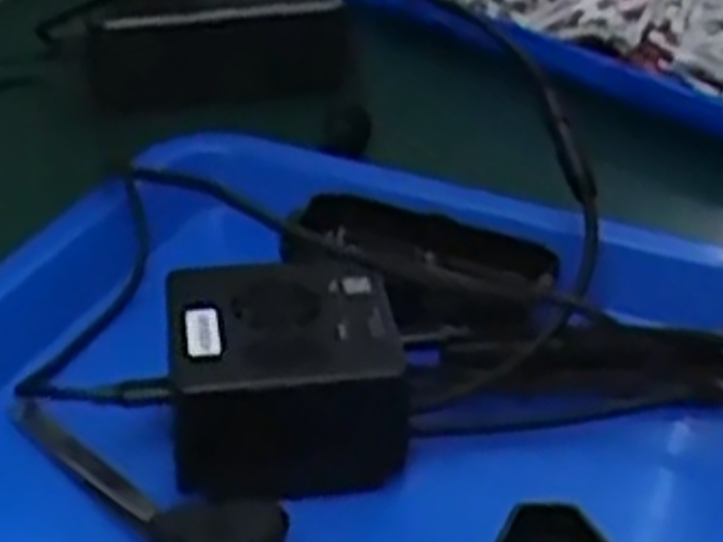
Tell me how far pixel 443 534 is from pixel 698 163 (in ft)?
0.934

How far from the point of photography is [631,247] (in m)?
0.554

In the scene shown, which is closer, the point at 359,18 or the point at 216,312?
the point at 216,312

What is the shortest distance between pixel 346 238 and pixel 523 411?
0.121m

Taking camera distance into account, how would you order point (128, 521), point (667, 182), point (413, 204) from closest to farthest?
point (128, 521) < point (413, 204) < point (667, 182)

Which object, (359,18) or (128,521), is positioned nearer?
(128,521)

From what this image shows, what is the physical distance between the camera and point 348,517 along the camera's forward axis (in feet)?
1.550

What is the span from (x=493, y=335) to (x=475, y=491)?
6.3cm

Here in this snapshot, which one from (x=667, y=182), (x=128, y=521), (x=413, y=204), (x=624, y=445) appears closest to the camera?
(x=128, y=521)

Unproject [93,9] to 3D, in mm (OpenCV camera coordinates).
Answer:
(-130, -127, 681)

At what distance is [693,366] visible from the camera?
498mm

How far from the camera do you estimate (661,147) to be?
69.4cm

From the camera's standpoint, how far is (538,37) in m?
0.709

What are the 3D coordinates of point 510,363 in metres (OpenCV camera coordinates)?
(0.055, 0.034, 0.517)

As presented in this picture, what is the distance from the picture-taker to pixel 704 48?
2.283ft

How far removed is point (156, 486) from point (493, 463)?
0.380ft

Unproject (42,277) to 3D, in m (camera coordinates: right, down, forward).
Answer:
(-0.123, 0.002, 0.546)

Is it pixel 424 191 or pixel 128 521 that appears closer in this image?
pixel 128 521

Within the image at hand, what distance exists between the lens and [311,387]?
0.446 meters

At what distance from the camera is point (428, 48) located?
0.717 metres

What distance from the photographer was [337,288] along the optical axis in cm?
48.4

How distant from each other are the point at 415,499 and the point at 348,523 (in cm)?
2.5

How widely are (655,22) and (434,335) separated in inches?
11.33
